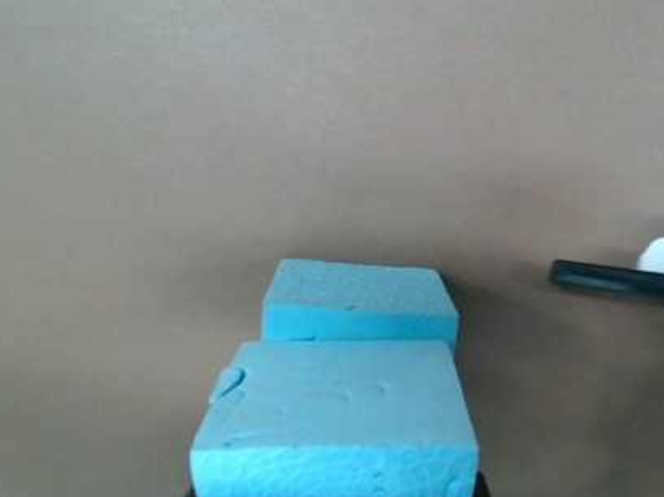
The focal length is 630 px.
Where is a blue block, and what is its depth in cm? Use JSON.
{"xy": [318, 300], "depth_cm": 18.3}
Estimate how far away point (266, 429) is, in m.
0.13
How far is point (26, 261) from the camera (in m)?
0.23
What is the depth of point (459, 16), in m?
0.22
